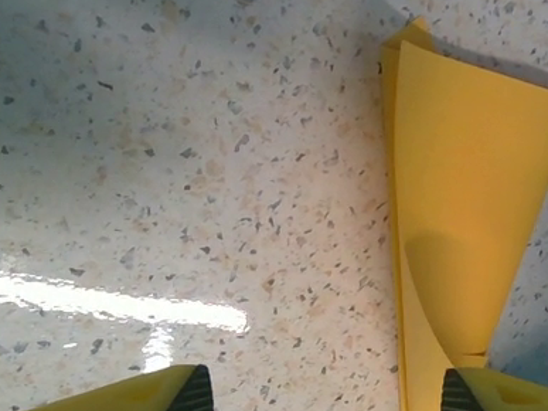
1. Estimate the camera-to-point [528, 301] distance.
8.5 inches
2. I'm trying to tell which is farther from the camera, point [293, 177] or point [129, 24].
point [293, 177]
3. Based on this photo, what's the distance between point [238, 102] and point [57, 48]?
1.6 inches
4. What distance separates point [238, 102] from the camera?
5.3 inches
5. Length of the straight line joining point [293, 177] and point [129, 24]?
2.2 inches
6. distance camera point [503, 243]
7.5 inches
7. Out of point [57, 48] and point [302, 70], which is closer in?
point [57, 48]
